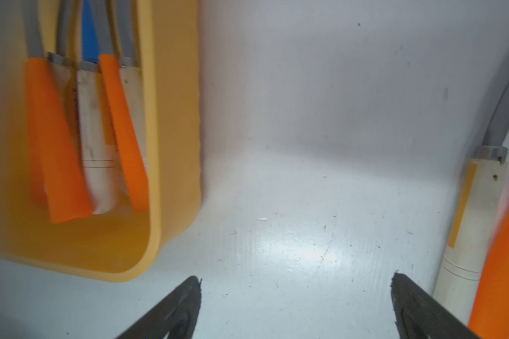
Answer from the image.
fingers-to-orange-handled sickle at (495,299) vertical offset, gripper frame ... Down 0.054 m.
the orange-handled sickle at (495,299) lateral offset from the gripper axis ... Right 0.159 m.
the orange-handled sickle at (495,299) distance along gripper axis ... 0.026 m.
